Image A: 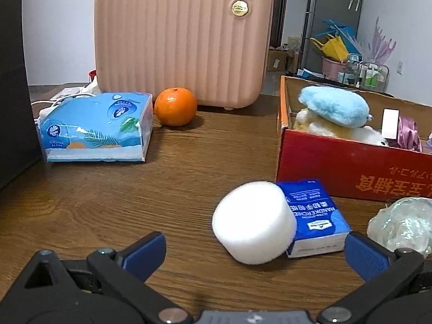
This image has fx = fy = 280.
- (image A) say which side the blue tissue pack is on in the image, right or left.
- right
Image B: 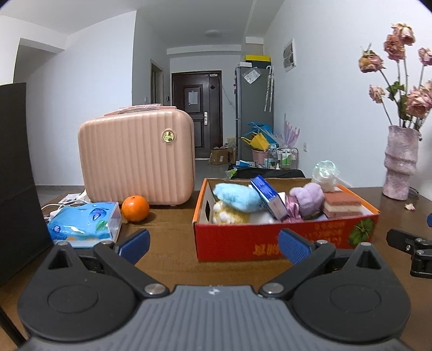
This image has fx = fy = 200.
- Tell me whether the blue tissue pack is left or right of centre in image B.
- left
